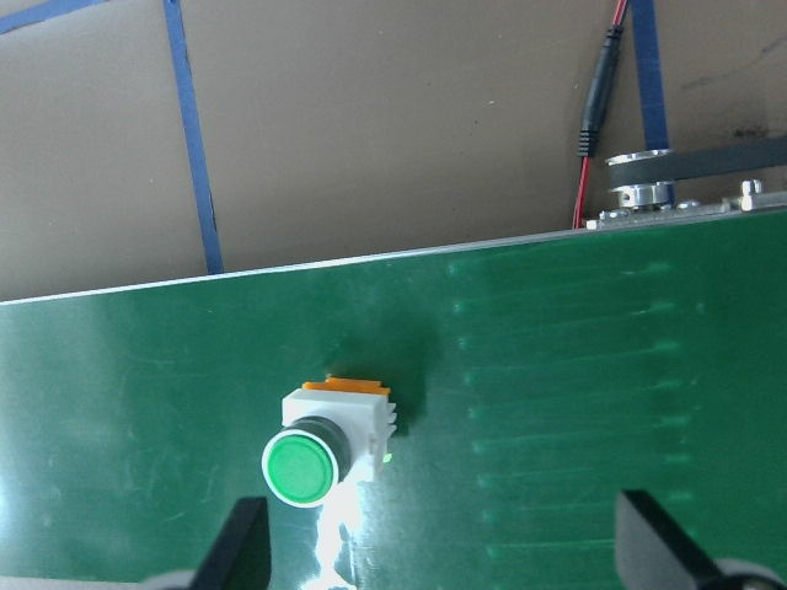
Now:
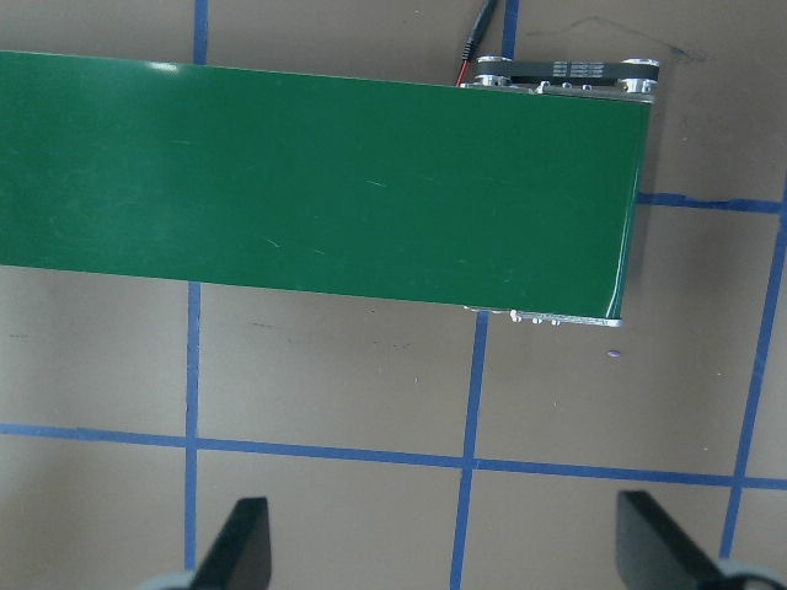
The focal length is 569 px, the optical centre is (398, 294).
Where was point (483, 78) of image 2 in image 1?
[625, 190]
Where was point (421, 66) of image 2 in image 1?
[515, 182]
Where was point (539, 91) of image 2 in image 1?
[745, 206]
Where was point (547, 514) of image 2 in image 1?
out of view
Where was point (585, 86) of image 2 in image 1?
out of view
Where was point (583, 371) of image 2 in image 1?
out of view
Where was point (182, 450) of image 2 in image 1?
out of view
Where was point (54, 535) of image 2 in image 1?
out of view
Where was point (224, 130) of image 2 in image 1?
[235, 366]
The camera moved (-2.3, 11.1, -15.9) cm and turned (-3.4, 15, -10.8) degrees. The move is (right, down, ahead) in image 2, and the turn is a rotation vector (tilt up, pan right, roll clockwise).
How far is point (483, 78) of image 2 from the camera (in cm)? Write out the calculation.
Same point in image 1: (625, 190)
Lens distortion: small
With the camera's turn undone = (625, 190) rotated by (3.4, -15, 10.8) degrees = (485, 192)
Disparity in y = 192 - 78 = 114 px
Pixels from centre = 192 - 294 = -102 px
Depth = (focal length * move down - pixels from centre * move ahead) / disparity = (569 * 11.1 - (-102) * (-15.9)) / 114 = (6315.9 - 1621.8) / 114 = 4694.1 / 114 = 41.2 cm
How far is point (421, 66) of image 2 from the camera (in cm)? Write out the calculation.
Same point in image 1: (515, 182)
Lens distortion: small
With the camera's turn undone = (515, 182) rotated by (3.4, -15, 10.8) degrees = (388, 159)
Disparity in y = 159 - 66 = 93 px
Pixels from centre = 159 - 294 = -135 px
Depth = (focal length * move down - pixels from centre * move ahead) / disparity = (569 * 11.1 - (-135) * (-15.9)) / 93 = (6315.9 - 2146.5) / 93 = 4169.4 / 93 = 44.8 cm
